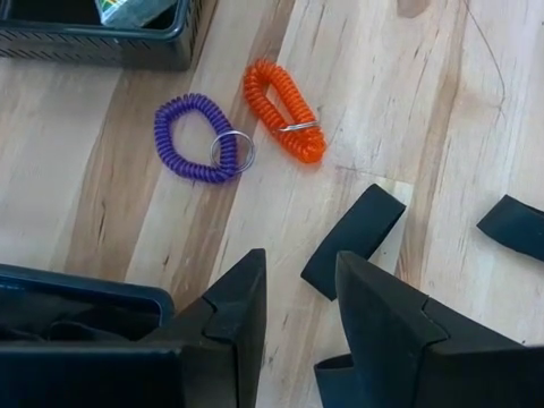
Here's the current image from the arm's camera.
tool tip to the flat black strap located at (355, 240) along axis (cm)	6.2
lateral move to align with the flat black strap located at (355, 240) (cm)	right by 3.2
